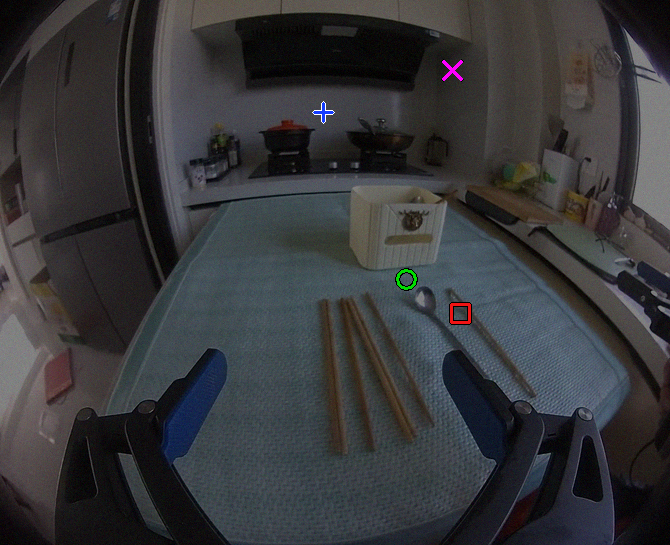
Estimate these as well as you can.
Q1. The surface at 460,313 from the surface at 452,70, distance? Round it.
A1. ~137 centimetres

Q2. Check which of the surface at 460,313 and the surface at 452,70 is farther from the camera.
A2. the surface at 452,70

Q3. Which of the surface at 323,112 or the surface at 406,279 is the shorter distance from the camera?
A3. the surface at 406,279

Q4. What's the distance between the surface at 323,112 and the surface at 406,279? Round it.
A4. ~119 centimetres

